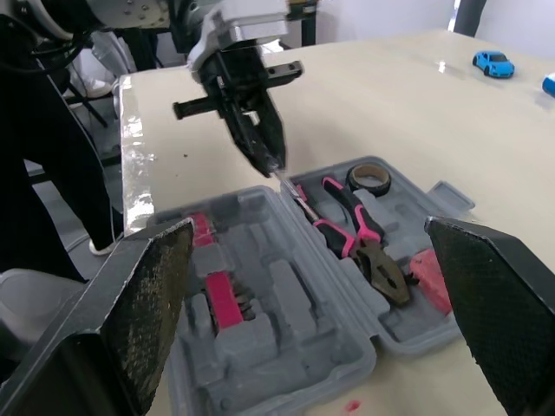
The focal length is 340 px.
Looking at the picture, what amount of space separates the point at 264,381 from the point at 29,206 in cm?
85.2

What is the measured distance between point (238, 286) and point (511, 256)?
20.6cm

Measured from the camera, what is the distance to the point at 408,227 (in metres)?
0.30

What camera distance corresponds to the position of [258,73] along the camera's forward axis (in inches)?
10.50

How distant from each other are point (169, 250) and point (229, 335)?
0.499ft

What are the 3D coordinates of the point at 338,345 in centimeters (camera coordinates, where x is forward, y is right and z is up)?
(21.5, 3.9, -8.8)

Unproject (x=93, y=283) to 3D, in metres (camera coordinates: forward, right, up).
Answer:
(0.063, -0.034, -0.014)

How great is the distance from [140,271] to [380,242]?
23.7 centimetres

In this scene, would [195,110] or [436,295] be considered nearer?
[436,295]

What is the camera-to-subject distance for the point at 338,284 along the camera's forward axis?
0.799ft

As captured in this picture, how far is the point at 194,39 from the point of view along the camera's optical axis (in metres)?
0.28

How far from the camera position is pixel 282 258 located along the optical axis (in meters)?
0.27

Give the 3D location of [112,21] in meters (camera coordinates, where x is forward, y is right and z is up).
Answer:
(0.294, -0.143, 0.161)

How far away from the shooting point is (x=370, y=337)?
212mm

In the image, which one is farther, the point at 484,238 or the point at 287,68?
the point at 287,68

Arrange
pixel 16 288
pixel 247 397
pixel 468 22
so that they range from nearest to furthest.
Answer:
pixel 247 397 < pixel 16 288 < pixel 468 22

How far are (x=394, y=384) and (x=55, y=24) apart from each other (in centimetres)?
38.3

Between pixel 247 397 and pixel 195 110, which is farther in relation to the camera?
pixel 195 110

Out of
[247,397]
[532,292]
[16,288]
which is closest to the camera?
[532,292]

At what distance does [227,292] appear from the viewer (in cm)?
24.4

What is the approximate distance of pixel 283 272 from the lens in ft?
0.84

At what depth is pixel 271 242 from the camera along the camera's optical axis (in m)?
0.29

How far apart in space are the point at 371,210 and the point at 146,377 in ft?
0.86
